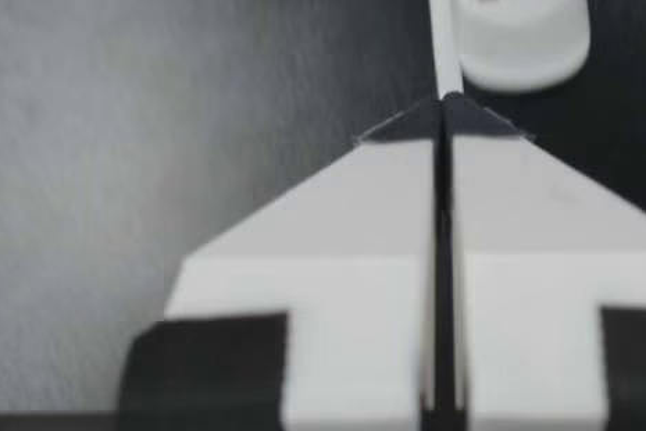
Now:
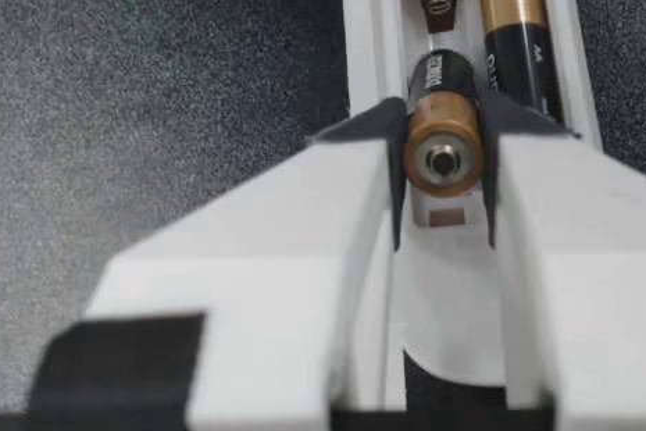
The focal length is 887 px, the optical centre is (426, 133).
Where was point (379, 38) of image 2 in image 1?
out of view
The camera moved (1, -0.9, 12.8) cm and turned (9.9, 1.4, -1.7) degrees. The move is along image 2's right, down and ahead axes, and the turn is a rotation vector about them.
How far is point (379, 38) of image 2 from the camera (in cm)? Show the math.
Match in image 1: out of view, so can't triangulate
Depth ≈ 18.8 cm
